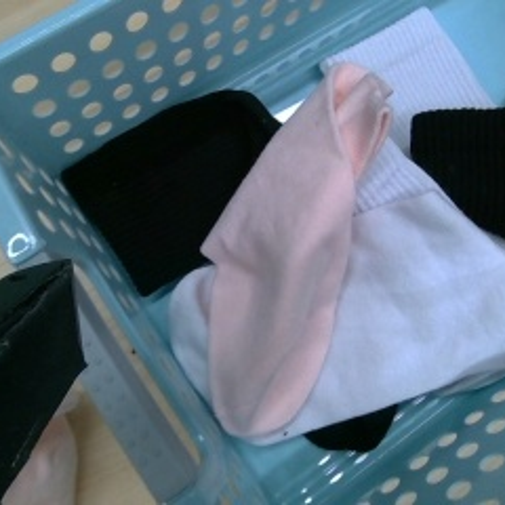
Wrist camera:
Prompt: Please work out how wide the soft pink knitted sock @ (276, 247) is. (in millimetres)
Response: I'd say 57mm.

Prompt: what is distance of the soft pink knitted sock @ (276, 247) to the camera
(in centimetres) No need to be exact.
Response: It's roughly 18cm from the lens.

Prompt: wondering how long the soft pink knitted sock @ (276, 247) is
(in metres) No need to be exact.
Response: around 0.15m

